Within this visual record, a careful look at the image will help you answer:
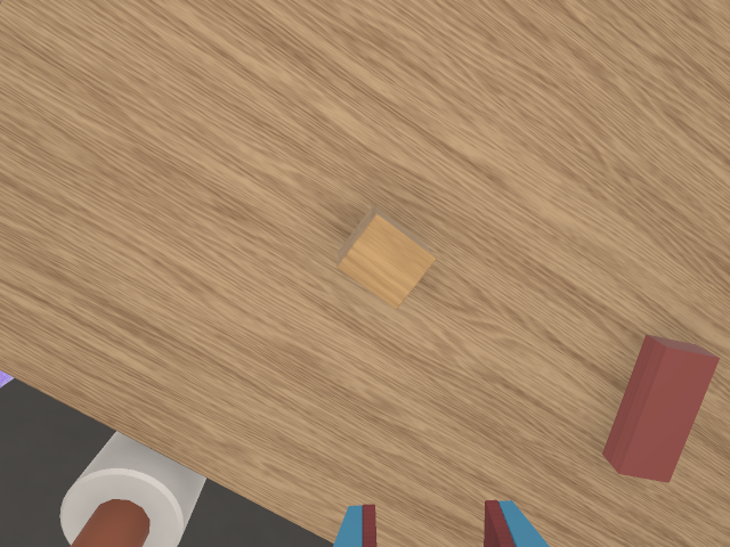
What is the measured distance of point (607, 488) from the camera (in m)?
0.41

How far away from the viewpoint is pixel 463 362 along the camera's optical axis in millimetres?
377

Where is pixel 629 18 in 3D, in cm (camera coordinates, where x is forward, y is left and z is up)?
(32.4, -16.8, 16.2)

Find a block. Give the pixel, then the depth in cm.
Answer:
[384,258], 30.7 cm

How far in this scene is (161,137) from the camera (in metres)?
0.33

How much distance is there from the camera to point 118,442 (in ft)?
1.33

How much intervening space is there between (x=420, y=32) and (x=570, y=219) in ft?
0.53

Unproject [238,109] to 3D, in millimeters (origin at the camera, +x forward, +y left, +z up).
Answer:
(329, 81, 106)

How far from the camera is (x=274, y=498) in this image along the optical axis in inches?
15.70

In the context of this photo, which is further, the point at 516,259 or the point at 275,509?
the point at 275,509

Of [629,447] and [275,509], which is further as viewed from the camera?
[275,509]

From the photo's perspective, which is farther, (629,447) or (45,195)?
(629,447)

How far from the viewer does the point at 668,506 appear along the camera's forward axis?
1.358 ft

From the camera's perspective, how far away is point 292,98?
1.078ft

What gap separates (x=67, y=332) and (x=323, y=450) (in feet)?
0.67

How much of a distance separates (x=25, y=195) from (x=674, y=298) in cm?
45.7

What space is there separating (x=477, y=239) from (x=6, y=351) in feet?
1.12

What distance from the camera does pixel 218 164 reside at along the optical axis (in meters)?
0.34
